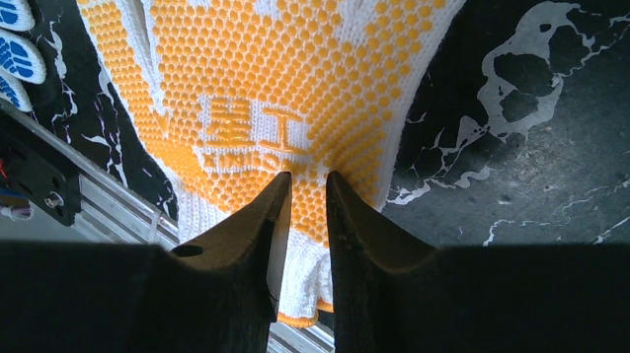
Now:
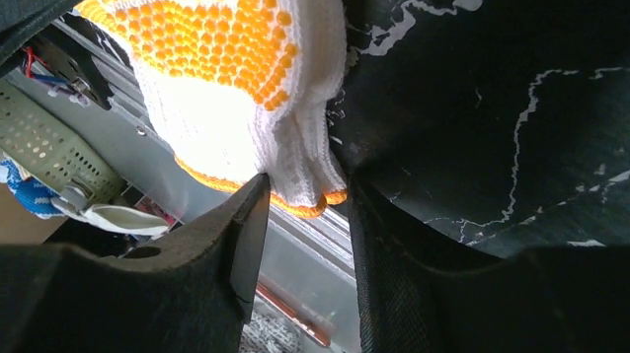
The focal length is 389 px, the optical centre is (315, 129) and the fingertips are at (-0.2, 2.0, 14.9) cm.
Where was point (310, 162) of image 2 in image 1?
[319, 286]
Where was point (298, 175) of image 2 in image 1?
[310, 291]
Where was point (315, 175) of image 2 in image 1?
[319, 294]
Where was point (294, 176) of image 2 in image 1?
[308, 292]
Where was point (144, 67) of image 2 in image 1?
[211, 207]
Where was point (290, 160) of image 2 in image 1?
[311, 280]
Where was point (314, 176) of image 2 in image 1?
[318, 295]
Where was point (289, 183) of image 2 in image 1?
[303, 297]
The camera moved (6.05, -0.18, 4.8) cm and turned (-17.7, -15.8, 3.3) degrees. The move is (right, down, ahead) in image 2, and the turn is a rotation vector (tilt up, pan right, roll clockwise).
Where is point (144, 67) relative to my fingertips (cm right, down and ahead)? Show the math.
Same point in image 1: (211, 207)
Lens distortion: small
With the camera's turn undone = (211, 207) rotated by (17.7, 15.8, -3.3) degrees = (323, 87)
Parallax in x = 323 - 144 = 179 px
Pixels from centre = 323 - 315 = 8 px
Depth = (focal length · move right - pixels from centre · move ahead) / parallax = (389 · 6.05 - 8 · 4.8) / 179 = (2353.45 - 38.4) / 179 = 2315.05 / 179 = 12.9 cm
Right of the camera = (x - centre x) · depth / focal length = (144 - 315) · 12.9 / 389 = -5.7 cm
Down from the camera = (y - centre y) · depth / focal length = (67 - 129) · 12.9 / 389 = -2.1 cm
From the fingertips = (right, down, depth) - fingertips = (-5.7, -2.1, 12.9) - (-0.2, 2.0, 14.9) = (-5.5, -4.1, -2.0) cm
Between the fingers? no
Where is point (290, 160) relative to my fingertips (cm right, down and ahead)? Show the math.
Same point in image 1: (311, 280)
Lens distortion: small
With the camera's turn undone = (311, 280) rotated by (17.7, 15.8, -3.3) degrees = (423, 152)
Parallax in x = 423 - 290 = 133 px
Pixels from centre = 423 - 315 = 108 px
Depth = (focal length · move right - pixels from centre · move ahead) / parallax = (389 · 6.05 - 108 · 4.8) / 133 = (2353.45 - 518.4) / 133 = 1835.05 / 133 = 13.8 cm
Right of the camera = (x - centre x) · depth / focal length = (290 - 315) · 13.8 / 389 = -0.9 cm
Down from the camera = (y - centre y) · depth / focal length = (160 - 129) · 13.8 / 389 = 1.1 cm
From the fingertips = (right, down, depth) - fingertips = (-0.9, 1.1, 13.8) - (-0.2, 2.0, 14.9) = (-0.7, -0.9, -1.1) cm
Between the fingers? maybe
